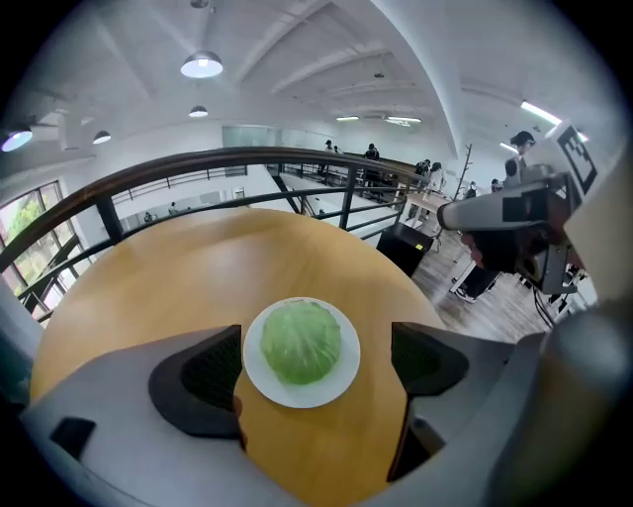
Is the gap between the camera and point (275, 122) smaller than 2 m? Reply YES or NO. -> NO
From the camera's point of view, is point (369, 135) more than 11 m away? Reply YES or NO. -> NO
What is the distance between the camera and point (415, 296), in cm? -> 27.1 cm
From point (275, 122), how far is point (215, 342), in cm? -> 727.5 cm
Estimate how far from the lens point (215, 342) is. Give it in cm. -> 6.8 cm
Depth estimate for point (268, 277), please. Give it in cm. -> 28.1 cm
